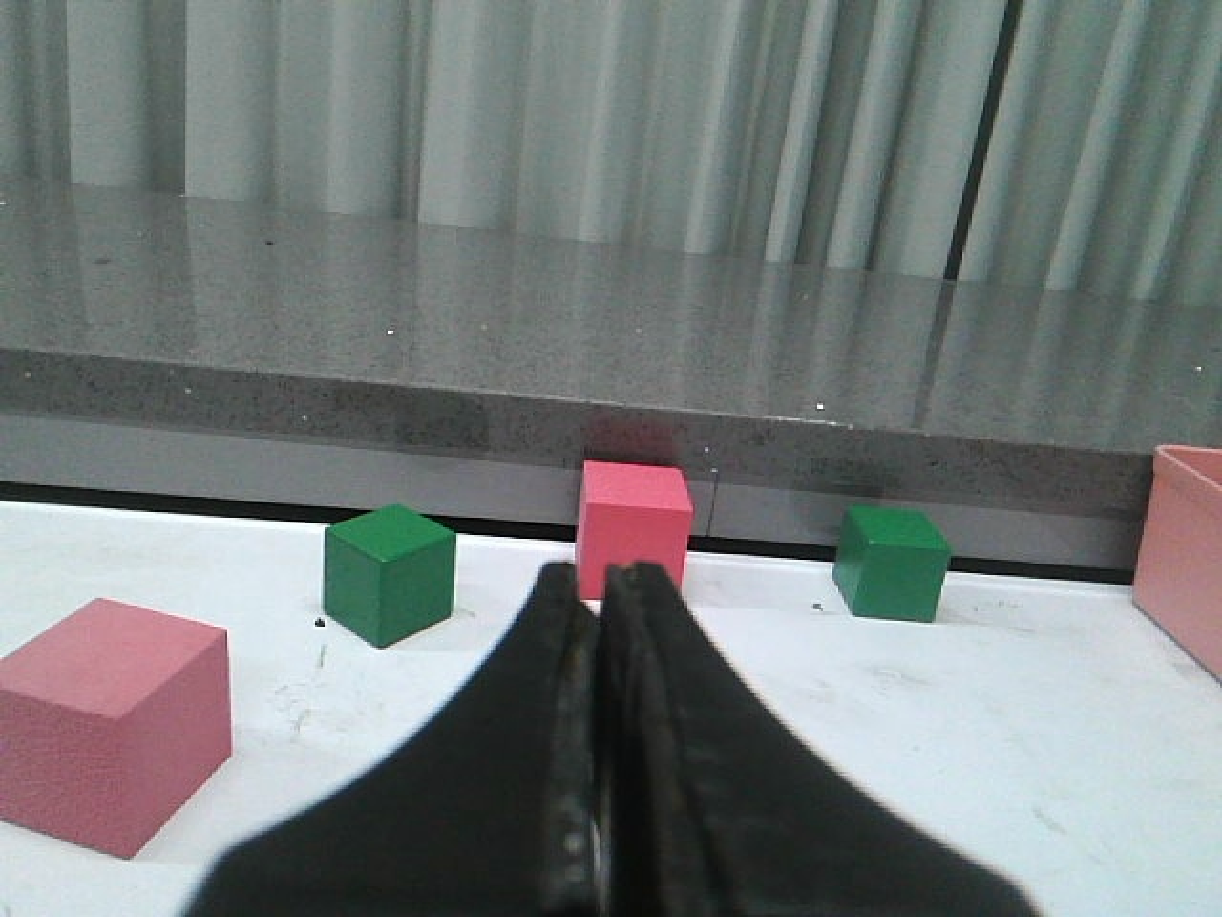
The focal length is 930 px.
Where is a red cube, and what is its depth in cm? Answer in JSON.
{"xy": [117, 726], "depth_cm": 30.7}
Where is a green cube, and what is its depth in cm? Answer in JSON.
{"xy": [388, 558], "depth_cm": 44.7}
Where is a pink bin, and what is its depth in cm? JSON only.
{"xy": [1177, 583], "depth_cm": 54.9}
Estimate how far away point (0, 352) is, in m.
0.534
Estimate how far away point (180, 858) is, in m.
0.322
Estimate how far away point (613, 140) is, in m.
1.133
